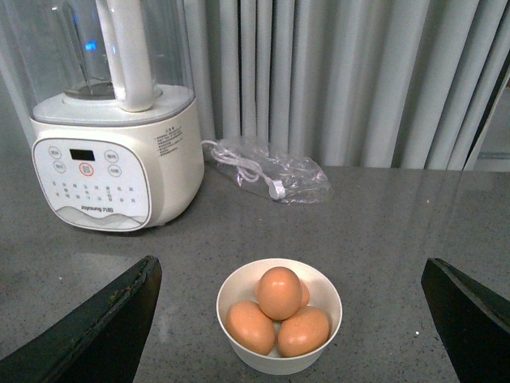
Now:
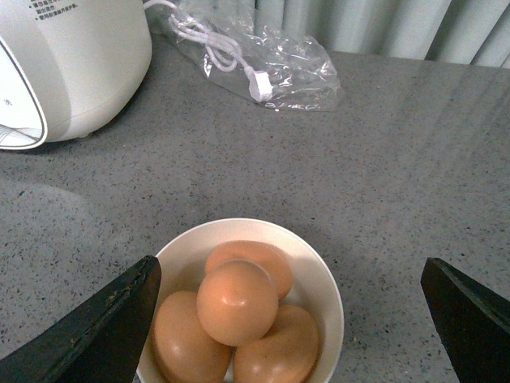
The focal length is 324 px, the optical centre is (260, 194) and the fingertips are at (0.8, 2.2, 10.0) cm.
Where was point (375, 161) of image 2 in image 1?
[359, 232]
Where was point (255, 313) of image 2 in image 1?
[291, 292]
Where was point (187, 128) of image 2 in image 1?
[229, 218]
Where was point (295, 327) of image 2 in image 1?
[313, 312]
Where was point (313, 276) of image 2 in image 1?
[322, 290]
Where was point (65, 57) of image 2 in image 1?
[167, 176]
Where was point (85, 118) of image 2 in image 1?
[168, 211]
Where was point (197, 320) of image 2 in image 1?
[255, 310]
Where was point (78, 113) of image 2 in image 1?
[166, 207]
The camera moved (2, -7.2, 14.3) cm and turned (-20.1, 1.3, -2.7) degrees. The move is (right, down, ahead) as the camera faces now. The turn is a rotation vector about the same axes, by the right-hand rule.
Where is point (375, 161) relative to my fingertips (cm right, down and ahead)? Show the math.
Same point in image 1: (359, 232)
Lens distortion: small
Without the rotation = (359, 232) rotated by (20.1, -1.3, 2.7) degrees = (354, 122)
Shift in y = 122 - 161 = -39 px
Pixels from centre = 122 - 194 = -72 px
Depth = (focal length · move down - pixels from centre · move ahead) / shift = (324 · (-7.2) - (-72) · 14.3) / (-39) = (-2332.8 - (-1029.6)) / (-39) = -1303.2 / (-39) = 33.4 cm
Right of the camera = (x - centre x) · depth / focal length = (375 - 260) · 33.4 / 324 = 11.9 cm
Down from the camera = (y - centre y) · depth / focal length = (161 - 194) · 33.4 / 324 = -3.4 cm
Offset = (right, down, depth) - fingertips = (11.9, -3.4, 33.4) - (0.8, 2.2, 10.0) = (11.1, -5.6, 23.4) cm
Between the fingers? no
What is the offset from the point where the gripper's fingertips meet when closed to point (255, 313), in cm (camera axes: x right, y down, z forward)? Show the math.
Same point in image 1: (291, 292)
Lens distortion: small
Without the rotation = (291, 292) rotated by (20.1, -1.3, 2.7) degrees = (281, 177)
Shift in y = 177 - 313 = -136 px
Pixels from centre = 177 - 194 = -17 px
Depth = (focal length · move down - pixels from centre · move ahead) / shift = (324 · (-7.2) - (-17) · 14.3) / (-136) = (-2332.8 - (-243.1)) / (-136) = -2089.7 / (-136) = 15.4 cm
Right of the camera = (x - centre x) · depth / focal length = (255 - 260) · 15.4 / 324 = -0.2 cm
Down from the camera = (y - centre y) · depth / focal length = (313 - 194) · 15.4 / 324 = 5.7 cm
Offset = (right, down, depth) - fingertips = (-0.2, 5.7, 15.4) - (0.8, 2.2, 10.0) = (-1.0, 3.5, 5.4) cm
Between the fingers? no
